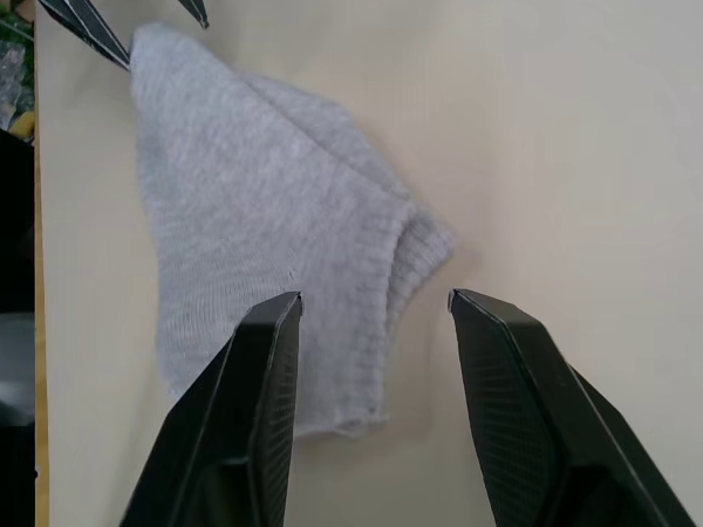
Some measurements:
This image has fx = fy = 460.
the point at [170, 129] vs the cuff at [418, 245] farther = The point at [170, 129].
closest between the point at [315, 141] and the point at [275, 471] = The point at [275, 471].
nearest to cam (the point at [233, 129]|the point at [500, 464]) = The point at [500, 464].
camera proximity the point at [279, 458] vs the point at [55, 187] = The point at [279, 458].
